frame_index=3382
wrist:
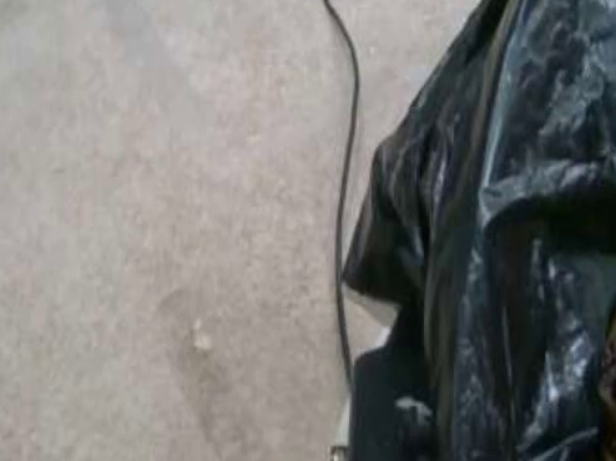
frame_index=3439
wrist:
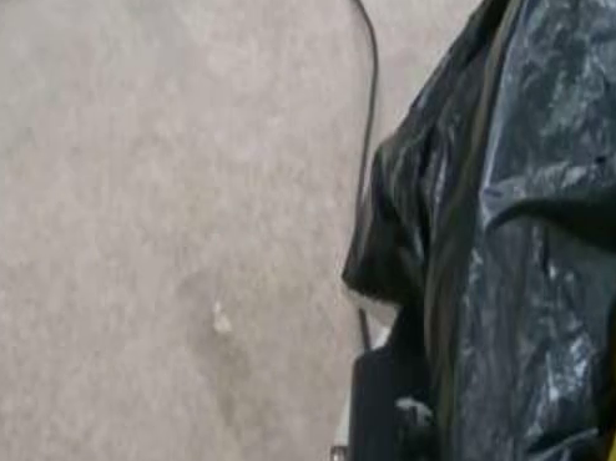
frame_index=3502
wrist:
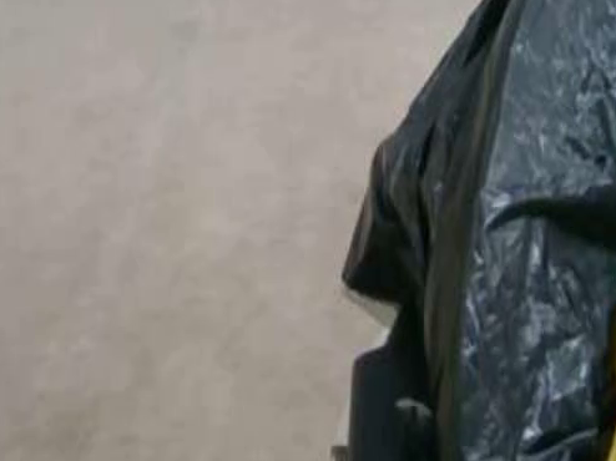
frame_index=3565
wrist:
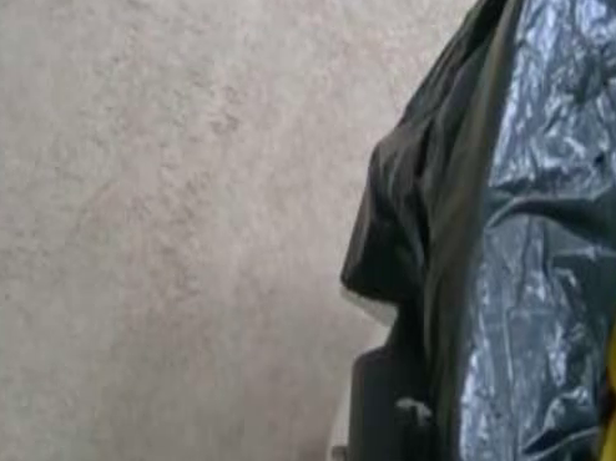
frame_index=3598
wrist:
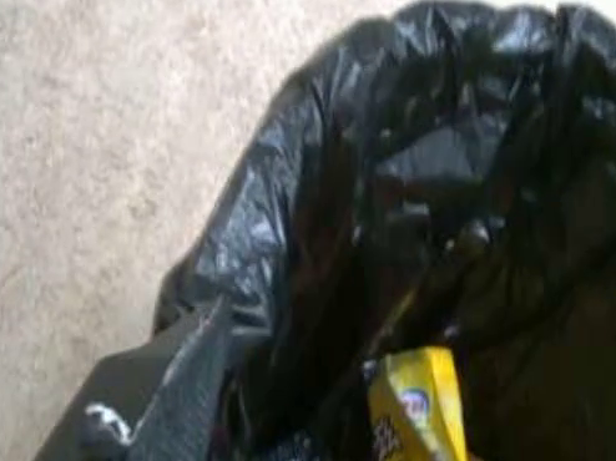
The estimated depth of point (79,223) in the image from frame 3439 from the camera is 66.6 centimetres.
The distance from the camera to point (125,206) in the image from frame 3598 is 42.5 centimetres.
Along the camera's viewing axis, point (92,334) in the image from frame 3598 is 38.5 centimetres out.
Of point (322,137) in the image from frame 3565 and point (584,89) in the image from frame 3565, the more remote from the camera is point (322,137) in the image from frame 3565.
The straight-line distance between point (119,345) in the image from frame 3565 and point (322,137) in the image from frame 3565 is 18.2 centimetres.
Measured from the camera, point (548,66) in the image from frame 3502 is 11.0 centimetres away.
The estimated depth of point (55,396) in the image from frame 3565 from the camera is 36.3 centimetres.
